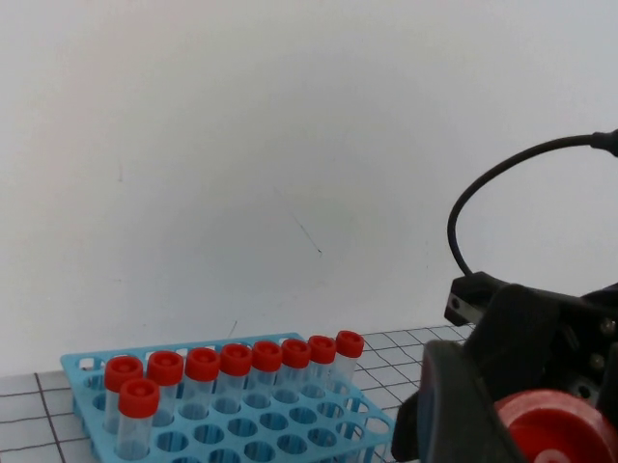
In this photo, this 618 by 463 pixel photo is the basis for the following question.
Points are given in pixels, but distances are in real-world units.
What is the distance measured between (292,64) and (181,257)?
0.813 feet

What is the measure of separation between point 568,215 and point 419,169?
1.244ft

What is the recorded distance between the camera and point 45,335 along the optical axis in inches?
24.47

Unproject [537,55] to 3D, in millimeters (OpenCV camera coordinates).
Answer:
(317, -258, 833)

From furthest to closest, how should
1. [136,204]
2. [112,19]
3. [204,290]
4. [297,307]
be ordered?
[297,307], [204,290], [136,204], [112,19]

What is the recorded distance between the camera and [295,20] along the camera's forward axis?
2.050ft

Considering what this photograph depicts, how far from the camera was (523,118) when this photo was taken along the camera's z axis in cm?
87.1

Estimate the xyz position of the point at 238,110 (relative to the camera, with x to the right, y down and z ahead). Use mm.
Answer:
(-78, -137, 631)

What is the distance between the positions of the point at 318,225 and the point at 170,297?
0.204 meters

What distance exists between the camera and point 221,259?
2.283ft

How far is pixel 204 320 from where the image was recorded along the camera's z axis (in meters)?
0.718

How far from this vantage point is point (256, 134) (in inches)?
25.72

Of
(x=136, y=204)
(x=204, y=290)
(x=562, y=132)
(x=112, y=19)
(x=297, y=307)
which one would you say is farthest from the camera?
(x=562, y=132)

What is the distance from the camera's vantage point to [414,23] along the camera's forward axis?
27.77 inches

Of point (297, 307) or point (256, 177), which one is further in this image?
point (297, 307)

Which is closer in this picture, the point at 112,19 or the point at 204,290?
the point at 112,19

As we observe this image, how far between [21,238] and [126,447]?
236mm

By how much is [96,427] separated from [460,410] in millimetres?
472

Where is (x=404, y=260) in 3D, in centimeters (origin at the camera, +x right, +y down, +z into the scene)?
(13.6, 3.3, 86.3)

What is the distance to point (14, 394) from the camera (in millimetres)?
603

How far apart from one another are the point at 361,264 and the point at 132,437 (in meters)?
0.433

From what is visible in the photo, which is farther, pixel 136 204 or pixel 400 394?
pixel 400 394

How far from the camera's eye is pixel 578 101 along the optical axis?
36.35 inches
